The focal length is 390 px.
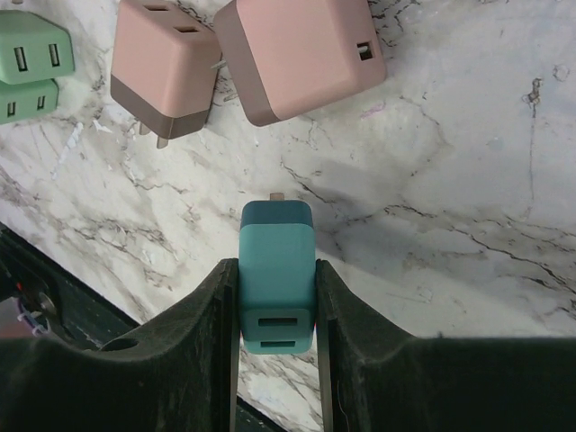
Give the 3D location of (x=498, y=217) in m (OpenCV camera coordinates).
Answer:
(0.071, 0.000, 0.130)

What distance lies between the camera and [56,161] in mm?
296

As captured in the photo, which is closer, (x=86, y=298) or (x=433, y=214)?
(x=433, y=214)

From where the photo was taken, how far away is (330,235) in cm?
17.5

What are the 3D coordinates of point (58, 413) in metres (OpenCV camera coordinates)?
(-0.025, 0.021, 0.042)

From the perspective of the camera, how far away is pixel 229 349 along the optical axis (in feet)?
0.399

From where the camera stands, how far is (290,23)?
116 millimetres

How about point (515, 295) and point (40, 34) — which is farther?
point (40, 34)

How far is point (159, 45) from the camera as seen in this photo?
0.151 m

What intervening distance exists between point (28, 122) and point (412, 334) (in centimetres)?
30.7

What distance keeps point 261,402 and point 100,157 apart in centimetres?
20.1

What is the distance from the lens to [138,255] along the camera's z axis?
28.5cm

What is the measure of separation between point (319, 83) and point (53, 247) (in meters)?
0.356

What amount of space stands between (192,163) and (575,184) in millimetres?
167

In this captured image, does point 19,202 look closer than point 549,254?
No

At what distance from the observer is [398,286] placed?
6.53 inches

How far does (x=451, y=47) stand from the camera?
0.117 metres

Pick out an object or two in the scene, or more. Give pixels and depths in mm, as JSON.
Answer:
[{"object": "plug", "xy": [276, 247], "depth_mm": 137}]
